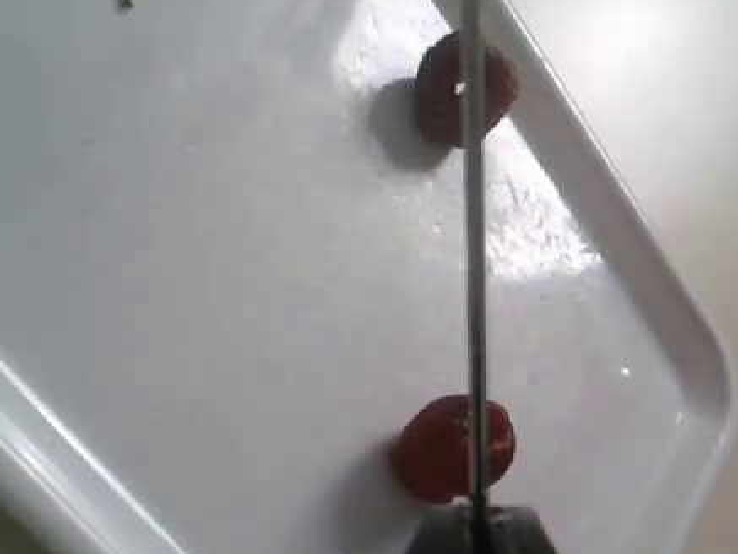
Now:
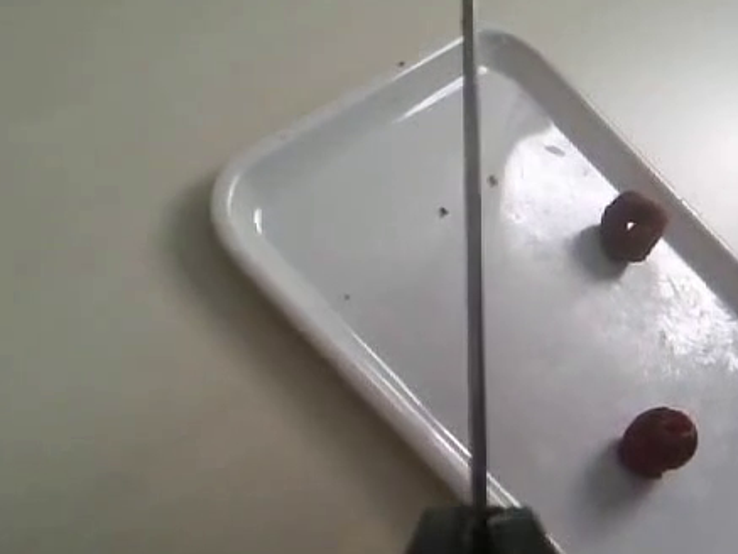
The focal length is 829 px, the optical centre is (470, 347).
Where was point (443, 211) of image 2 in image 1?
[125, 3]
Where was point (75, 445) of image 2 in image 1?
out of view
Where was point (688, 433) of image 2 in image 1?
[499, 442]
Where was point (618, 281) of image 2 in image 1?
[433, 175]
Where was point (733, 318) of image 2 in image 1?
[589, 248]
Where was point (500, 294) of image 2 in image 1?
[222, 174]
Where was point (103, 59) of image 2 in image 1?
out of view
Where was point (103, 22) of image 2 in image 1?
out of view
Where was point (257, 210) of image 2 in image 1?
out of view
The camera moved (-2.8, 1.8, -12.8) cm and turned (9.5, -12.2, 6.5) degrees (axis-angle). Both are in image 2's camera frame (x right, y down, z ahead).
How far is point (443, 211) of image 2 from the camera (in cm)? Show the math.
Match in image 1: (125, 3)
Lens distortion: small
With the camera's turn undone = (125, 3) rotated by (-9.5, 12.2, -6.5) degrees = (304, 198)
Shift in x = 304 − 443 = -139 px
Pixels from centre = 304 − 470 = -166 px
Depth = (focal length × move right − pixels from centre × move ahead) ÷ shift = (829 × (-2.8) − (-166) × (-12.8)) ÷ (-139) = (-2321.2 − 2124.8) ÷ (-139) = -4446 ÷ (-139) = 32.0 cm
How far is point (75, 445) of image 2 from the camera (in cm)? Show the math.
Match in image 1: out of view, so can't triangulate
Depth ≈ 23.4 cm
